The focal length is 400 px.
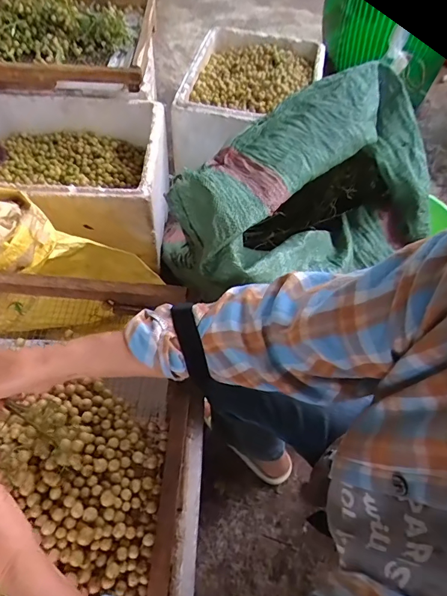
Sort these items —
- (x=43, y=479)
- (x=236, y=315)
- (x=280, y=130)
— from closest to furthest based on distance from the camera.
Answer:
1. (x=236, y=315)
2. (x=43, y=479)
3. (x=280, y=130)

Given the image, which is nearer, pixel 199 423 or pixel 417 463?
pixel 417 463

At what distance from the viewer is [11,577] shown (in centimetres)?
30.2

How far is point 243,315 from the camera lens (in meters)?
0.38

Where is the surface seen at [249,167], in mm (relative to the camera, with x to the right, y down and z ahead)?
(31, -157, 477)

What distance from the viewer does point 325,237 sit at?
0.57m

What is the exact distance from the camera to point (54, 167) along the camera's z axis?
97.6cm

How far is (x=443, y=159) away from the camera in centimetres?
137.6

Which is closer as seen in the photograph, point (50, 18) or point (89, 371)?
point (89, 371)

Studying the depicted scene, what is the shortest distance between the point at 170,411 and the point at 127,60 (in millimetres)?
980

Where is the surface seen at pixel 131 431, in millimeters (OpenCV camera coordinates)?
(-118, 172, 511)

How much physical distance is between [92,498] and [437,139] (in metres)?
1.56

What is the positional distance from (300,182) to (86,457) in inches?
16.32

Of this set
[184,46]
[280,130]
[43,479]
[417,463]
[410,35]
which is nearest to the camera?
[417,463]

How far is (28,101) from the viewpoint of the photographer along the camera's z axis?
3.350 feet

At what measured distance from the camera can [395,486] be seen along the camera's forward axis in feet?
0.88

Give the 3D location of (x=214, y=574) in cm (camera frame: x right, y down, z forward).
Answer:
(-1.7, 49.1, 70.4)

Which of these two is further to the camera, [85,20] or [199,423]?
[85,20]

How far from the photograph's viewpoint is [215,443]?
80.7cm

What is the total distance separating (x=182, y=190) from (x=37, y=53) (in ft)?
2.93

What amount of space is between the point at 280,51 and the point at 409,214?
1011mm

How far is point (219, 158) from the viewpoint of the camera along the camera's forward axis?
0.51 meters

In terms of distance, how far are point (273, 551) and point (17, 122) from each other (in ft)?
3.97
